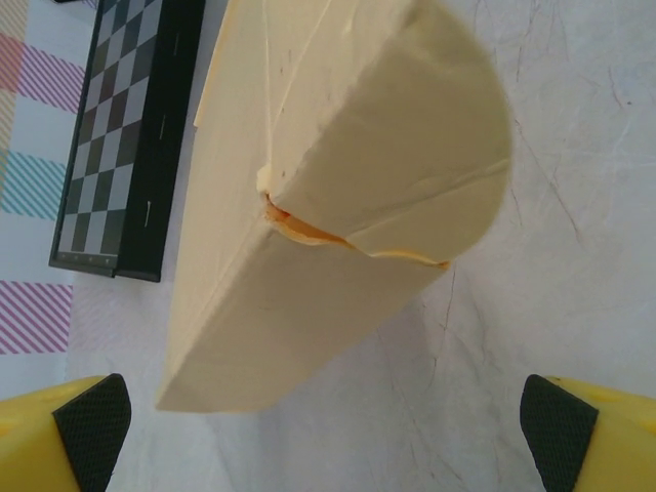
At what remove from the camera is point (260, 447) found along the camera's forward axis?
0.808 ft

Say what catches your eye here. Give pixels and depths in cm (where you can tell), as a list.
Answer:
- board (118, 134): 37.6 cm
- box (338, 185)

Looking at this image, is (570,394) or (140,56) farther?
(140,56)

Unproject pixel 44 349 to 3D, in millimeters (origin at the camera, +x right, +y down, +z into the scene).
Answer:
(-348, 127, 499)

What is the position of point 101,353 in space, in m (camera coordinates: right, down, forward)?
(-0.232, 0.111, 0.421)

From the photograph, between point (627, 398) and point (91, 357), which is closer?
point (627, 398)

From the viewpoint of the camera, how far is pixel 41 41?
0.597 meters

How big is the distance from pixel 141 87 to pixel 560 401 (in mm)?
387

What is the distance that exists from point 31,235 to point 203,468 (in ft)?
1.374

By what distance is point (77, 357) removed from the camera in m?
0.463

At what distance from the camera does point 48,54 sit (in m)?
0.599

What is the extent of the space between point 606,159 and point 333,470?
190 millimetres

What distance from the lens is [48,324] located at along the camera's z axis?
0.509m

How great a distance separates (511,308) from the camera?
0.537 feet

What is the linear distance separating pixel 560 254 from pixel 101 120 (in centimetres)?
43.2

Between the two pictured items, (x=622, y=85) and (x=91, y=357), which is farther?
(x=91, y=357)

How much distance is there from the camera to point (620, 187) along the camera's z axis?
146mm

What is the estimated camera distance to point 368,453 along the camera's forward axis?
19.7cm
